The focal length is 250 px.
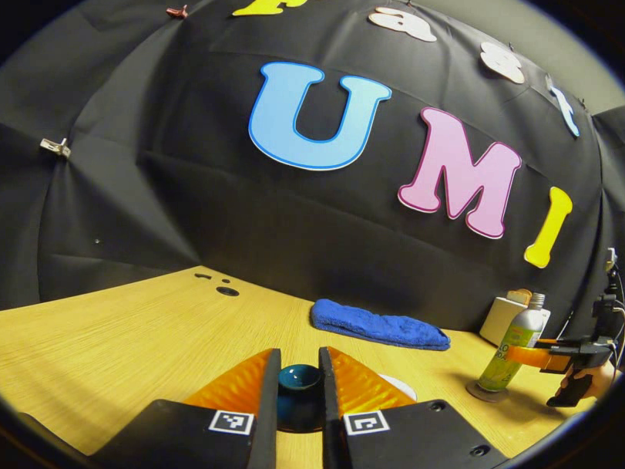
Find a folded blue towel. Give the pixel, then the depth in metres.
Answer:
(378, 327), 0.543 metres

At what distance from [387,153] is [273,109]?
0.335 meters

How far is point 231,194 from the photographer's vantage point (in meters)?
0.646

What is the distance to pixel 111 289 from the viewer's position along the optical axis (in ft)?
1.062

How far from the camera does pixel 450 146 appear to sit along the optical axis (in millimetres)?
610

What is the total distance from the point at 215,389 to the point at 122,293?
0.388 m

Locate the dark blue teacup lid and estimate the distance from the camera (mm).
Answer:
(300, 381), 108 mm

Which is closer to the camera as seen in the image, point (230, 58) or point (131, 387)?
point (131, 387)

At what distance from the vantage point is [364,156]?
0.625 meters

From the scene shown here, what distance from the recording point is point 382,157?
624mm

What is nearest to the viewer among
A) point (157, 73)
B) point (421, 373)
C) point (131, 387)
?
point (131, 387)

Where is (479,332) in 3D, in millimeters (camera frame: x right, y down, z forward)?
(624, 408, 699)

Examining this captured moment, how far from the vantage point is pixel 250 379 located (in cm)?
9.5

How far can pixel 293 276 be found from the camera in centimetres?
69.3

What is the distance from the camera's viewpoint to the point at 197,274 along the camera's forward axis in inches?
25.18

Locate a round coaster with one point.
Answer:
(489,395)

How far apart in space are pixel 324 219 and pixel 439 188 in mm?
344

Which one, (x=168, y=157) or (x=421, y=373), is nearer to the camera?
(x=421, y=373)

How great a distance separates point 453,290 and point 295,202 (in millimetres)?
570

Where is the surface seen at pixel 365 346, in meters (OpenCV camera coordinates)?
(0.110, 0.259, 0.455)
